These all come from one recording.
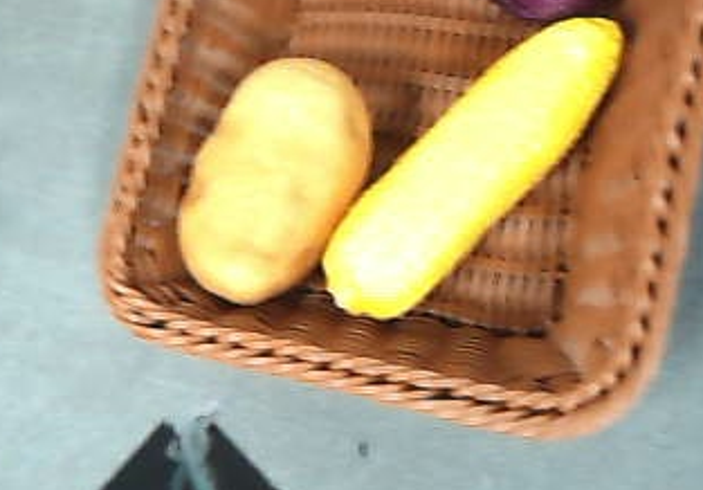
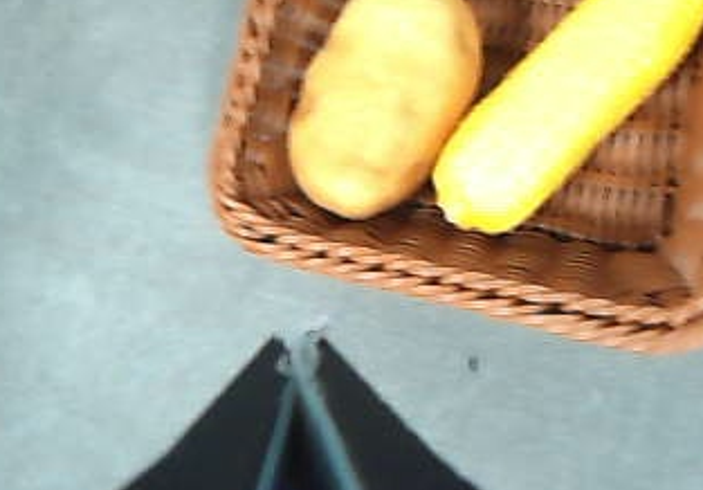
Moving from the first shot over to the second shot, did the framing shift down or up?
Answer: down
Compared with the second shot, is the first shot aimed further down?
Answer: no
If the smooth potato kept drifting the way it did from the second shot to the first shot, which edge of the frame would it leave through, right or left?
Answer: left
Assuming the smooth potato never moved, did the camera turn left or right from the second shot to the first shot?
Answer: right
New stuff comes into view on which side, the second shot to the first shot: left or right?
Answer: right
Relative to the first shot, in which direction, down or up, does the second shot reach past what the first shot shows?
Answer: down
